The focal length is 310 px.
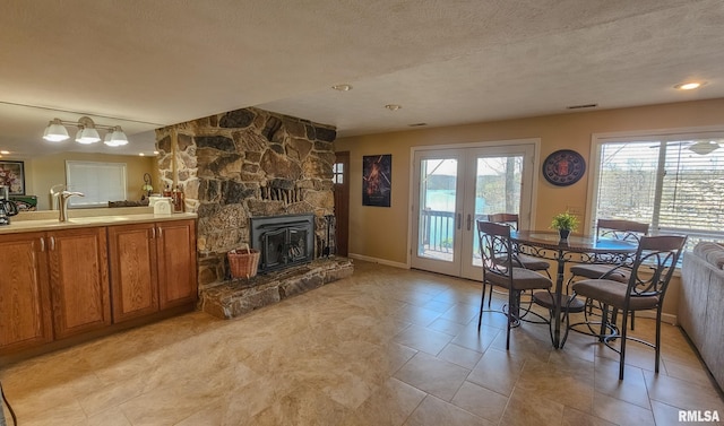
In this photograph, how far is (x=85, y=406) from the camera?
1.92 metres

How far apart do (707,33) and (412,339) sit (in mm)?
2805

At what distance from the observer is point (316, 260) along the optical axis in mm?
4531

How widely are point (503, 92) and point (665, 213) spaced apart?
220 centimetres

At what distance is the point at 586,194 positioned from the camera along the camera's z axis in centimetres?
365

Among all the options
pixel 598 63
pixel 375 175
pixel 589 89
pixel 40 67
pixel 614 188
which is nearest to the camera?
pixel 40 67

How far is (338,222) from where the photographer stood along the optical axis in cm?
599

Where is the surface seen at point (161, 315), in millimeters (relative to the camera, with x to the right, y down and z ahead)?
(-2019, 1035, 3166)

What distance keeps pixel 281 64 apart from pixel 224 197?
2144mm

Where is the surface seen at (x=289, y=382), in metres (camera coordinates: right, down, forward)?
(-0.50, 1.16, 2.16)

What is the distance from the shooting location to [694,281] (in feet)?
9.07

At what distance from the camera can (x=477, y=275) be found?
4.47 metres

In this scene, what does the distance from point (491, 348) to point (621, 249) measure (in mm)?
1265

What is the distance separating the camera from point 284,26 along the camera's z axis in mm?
1282

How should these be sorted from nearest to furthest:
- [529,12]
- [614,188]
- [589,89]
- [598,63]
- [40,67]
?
1. [529,12]
2. [40,67]
3. [598,63]
4. [589,89]
5. [614,188]

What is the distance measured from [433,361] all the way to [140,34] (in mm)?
2660

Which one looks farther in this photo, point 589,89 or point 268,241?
point 268,241

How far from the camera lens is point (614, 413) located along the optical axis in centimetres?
189

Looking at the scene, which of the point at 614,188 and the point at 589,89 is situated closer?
the point at 589,89

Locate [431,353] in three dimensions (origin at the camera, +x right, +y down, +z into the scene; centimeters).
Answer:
(56, 114, 255)

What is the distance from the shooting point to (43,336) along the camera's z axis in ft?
8.04

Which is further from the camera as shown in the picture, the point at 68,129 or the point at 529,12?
the point at 68,129

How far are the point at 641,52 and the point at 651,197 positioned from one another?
2.01 metres
